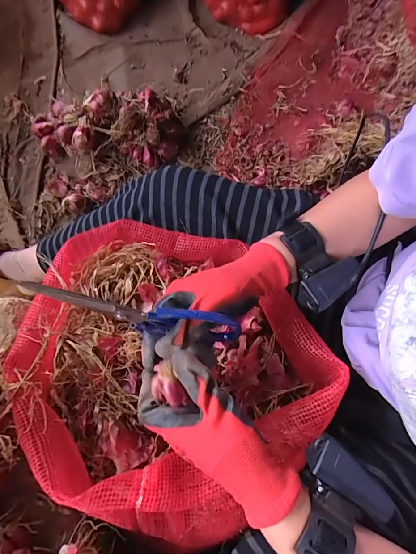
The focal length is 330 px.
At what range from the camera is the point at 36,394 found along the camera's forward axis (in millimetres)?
306

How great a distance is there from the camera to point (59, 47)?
36.61 inches

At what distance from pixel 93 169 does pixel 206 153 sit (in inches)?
11.32

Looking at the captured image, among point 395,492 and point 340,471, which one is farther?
point 395,492

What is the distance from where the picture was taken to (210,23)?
1.042 meters

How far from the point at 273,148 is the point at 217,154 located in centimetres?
15.3

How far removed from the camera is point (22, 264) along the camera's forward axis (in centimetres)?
63.7

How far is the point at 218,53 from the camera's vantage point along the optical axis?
39.26 inches

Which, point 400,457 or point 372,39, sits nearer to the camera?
point 400,457

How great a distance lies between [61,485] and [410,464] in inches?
14.00

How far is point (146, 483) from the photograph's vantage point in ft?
0.986

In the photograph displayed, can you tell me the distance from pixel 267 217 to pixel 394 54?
0.780 m

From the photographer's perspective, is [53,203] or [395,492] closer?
[395,492]

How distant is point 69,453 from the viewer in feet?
1.129

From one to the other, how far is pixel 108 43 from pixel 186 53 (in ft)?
0.741

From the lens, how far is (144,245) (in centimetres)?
42.8

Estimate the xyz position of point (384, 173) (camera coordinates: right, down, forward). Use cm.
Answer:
(17.6, -10.3, 32.7)

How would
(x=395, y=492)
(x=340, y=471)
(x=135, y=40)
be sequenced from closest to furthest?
(x=340, y=471), (x=395, y=492), (x=135, y=40)

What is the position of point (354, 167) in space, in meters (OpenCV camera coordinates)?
(0.311, -0.232, 0.694)

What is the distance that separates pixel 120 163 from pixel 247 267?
1.987 feet

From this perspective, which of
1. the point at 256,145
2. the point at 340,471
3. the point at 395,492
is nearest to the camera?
the point at 340,471

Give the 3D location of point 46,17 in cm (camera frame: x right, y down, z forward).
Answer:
(-46.5, -74.8, 94.3)

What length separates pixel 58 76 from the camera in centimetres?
90.0
